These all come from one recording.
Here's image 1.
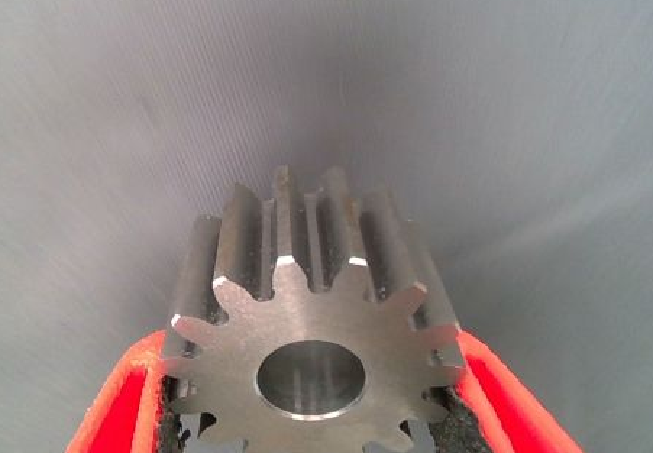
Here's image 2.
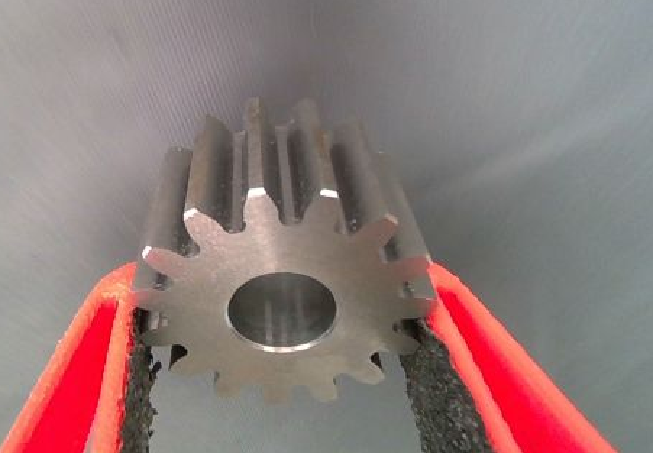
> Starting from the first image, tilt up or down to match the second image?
down
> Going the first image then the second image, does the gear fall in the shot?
no
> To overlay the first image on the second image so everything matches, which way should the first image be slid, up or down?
up
